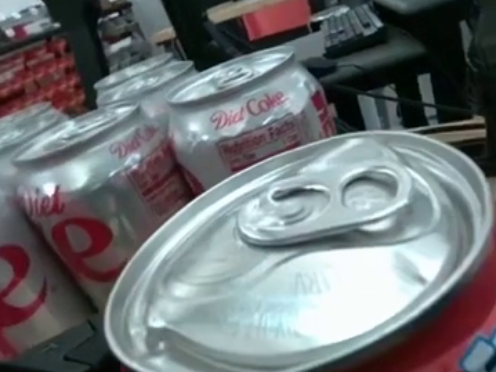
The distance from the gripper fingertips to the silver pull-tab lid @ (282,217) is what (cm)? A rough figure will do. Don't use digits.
Three centimetres.
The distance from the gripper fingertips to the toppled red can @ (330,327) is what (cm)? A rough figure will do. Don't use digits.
Five centimetres.
